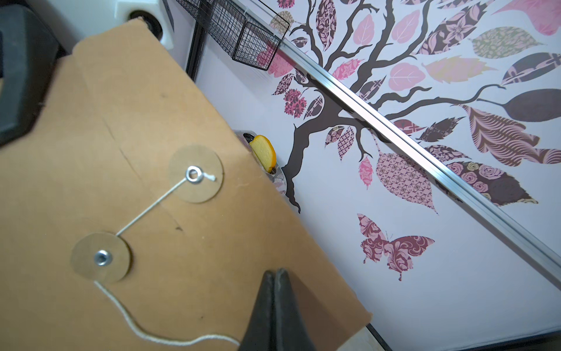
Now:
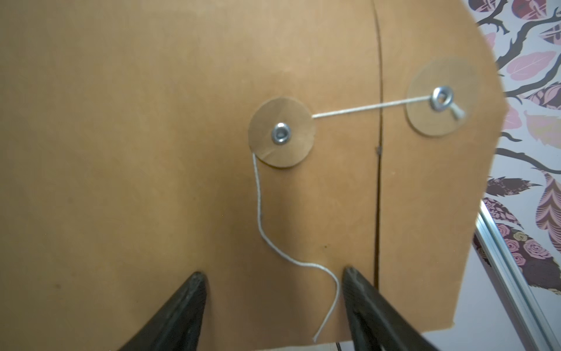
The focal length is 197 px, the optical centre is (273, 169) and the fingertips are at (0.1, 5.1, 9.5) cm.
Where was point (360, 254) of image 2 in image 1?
[237, 307]
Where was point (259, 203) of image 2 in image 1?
[124, 313]
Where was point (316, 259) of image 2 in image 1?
[202, 330]
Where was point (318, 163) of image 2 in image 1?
[145, 260]
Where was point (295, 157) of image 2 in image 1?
[123, 267]
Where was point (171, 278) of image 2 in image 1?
out of view
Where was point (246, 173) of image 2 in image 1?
[101, 296]
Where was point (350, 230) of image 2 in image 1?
[211, 293]
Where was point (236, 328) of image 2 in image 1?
out of view
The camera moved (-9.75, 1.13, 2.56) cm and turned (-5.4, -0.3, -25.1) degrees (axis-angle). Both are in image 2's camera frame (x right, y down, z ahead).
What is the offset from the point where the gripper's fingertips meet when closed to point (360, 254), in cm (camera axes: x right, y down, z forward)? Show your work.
Same point in image 1: (237, 307)
Lens distortion: small
Without the rotation = (237, 307) rotated by (5.4, 0.3, 25.1) degrees = (192, 255)
Parallax in x = 192 - 360 = -168 px
Pixels from centre = 192 - 273 = -81 px
Depth = (focal length × move right - pixels from centre × move ahead) / parallax = (197 × (-9.75) - (-81) × 2.56) / (-168) = (-1920.75 - (-207.36)) / (-168) = -1713.39 / (-168) = 10.2 cm
Right of the camera ≈ 4.5 cm
Down from the camera ≈ 4.1 cm
Offset = (right, down, depth) - fingertips = (4.5, 4.1, 10.2) - (0.1, 5.1, 9.5) = (4.4, -1.0, 0.7) cm
Between the fingers? maybe
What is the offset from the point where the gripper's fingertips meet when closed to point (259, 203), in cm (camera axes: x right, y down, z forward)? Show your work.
Same point in image 1: (124, 313)
Lens distortion: small
Without the rotation = (124, 313) rotated by (5.4, 0.3, 25.1) degrees = (91, 216)
Parallax in x = 91 - 259 = -168 px
Pixels from centre = 91 - 273 = -182 px
Depth = (focal length × move right - pixels from centre × move ahead) / parallax = (197 × (-9.75) - (-182) × 2.56) / (-168) = (-1920.75 - (-465.92)) / (-168) = -1454.83 / (-168) = 8.7 cm
Right of the camera = (x - centre x) × depth / focal length = (259 - 273) × 8.7 / 197 = -0.6 cm
Down from the camera = (y - centre y) × depth / focal length = (203 - 169) × 8.7 / 197 = 1.5 cm
Offset = (right, down, depth) - fingertips = (-0.6, 1.5, 8.7) - (0.1, 5.1, 9.5) = (-0.7, -3.6, -0.8) cm
Between the fingers? no
